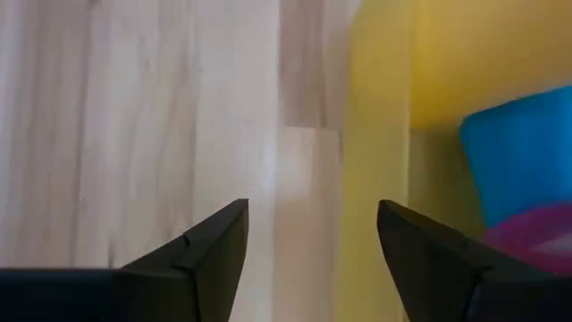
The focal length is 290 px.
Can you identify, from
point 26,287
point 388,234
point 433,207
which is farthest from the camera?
point 433,207

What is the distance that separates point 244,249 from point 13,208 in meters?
0.121

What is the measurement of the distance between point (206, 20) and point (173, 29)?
18 mm

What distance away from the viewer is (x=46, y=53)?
0.144 m

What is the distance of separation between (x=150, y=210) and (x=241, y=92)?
8.0cm

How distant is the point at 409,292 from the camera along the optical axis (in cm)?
8.4

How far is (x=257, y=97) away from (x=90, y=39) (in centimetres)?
9.1

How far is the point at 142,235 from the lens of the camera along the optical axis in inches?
5.86

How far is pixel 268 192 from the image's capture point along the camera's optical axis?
0.541 feet

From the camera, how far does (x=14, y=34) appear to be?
0.465ft

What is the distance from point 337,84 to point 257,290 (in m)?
0.128

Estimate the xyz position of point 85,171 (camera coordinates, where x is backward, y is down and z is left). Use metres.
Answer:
(-0.145, 0.004, 0.100)

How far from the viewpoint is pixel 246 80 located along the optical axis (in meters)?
0.166

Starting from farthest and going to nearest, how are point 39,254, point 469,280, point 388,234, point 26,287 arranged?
point 39,254 → point 388,234 → point 469,280 → point 26,287

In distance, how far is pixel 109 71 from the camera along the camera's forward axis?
0.150 m

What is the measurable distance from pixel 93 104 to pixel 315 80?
121mm

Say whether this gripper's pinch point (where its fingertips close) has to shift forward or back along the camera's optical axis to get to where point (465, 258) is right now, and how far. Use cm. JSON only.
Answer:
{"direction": "back", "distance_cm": 4.5}

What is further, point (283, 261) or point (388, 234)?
point (283, 261)

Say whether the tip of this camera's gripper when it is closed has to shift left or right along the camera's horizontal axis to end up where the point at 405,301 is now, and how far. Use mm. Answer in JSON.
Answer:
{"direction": "right", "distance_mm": 25}

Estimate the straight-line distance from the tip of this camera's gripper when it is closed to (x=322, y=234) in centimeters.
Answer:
6.7

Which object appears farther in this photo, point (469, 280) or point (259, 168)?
point (259, 168)

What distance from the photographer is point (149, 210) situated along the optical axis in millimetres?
150

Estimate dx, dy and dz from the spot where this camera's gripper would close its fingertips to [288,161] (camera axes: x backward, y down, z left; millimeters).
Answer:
(-60, -19, 9)

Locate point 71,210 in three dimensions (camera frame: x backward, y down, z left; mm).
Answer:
(-142, 24, 105)

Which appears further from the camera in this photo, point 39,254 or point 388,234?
point 39,254

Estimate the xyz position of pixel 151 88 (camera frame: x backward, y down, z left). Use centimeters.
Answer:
(-15.4, -3.9, 7.1)

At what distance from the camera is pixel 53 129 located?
0.143 metres
